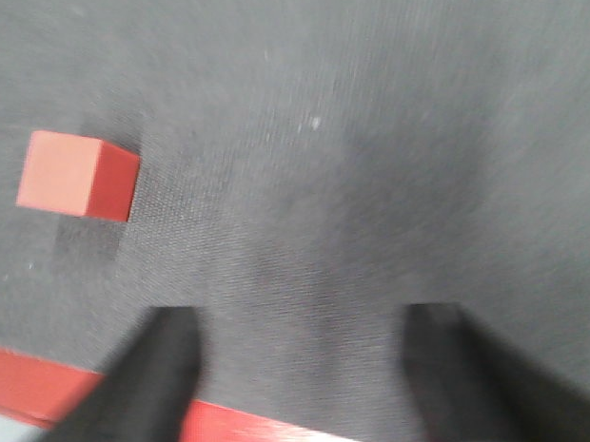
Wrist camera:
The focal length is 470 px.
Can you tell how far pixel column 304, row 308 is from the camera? About 21.1 centimeters.
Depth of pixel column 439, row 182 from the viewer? About 20.4 centimeters.
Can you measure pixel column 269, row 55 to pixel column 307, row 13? About 2.7 centimeters.
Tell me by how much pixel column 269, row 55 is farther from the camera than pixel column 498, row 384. About 14.1 centimeters.
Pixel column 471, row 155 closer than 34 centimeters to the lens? Yes.
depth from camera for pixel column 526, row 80 About 20.0 centimeters.
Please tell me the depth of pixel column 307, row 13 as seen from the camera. About 22.2 centimeters.
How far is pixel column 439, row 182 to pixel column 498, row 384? About 13.3 centimeters.
